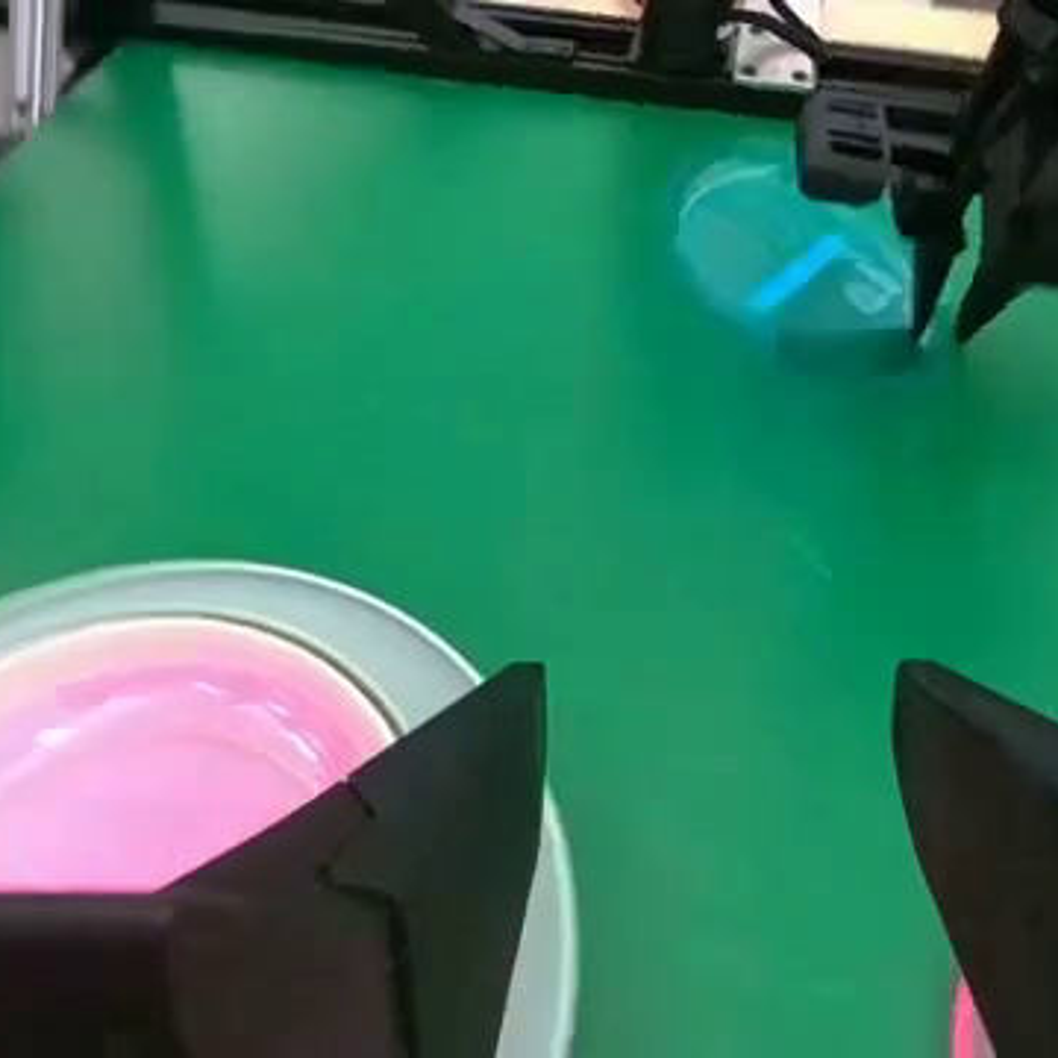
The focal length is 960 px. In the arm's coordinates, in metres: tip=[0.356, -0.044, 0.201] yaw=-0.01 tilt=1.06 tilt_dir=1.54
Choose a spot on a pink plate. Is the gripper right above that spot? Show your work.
Pink plate: at (107, 753)
Where the gripper would land: below the image
Error right in the image: about -0.162 m
Error up in the image: about 0.078 m
Image right, in the arm's axes = (cos(yaw), sin(yaw)) = (cos(-0.01), sin(-0.01)) = (1.000, -0.010)
Image up, in the arm's axes = (-sin(yaw), cos(yaw)) = (0.010, 1.000)
Move = error right * image right + error up * image up = -0.162 * (1.000, -0.010) + 0.078 * (0.010, 1.000) = (-0.161, 0.080) m
Goal = tip + move = (0.356, -0.044) + (-0.161, 0.080) = (0.195, 0.036) m
Distance to move = sqrt((-0.161)^2 + 0.080^2) = 0.180 m
Lined up (within 0.02 m)? 0.180 >= 0.02, so no
